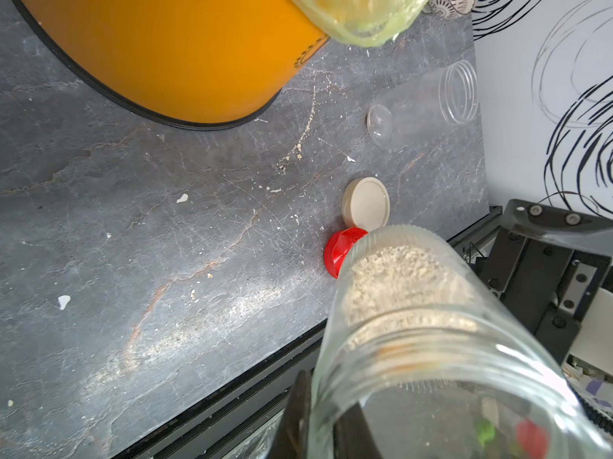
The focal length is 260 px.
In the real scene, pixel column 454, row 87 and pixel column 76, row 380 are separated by 44.7 cm, point to point.
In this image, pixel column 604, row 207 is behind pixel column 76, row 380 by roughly 26.1 cm.
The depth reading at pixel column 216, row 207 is 27.1 cm.
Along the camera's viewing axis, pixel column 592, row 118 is 46.0 cm out.
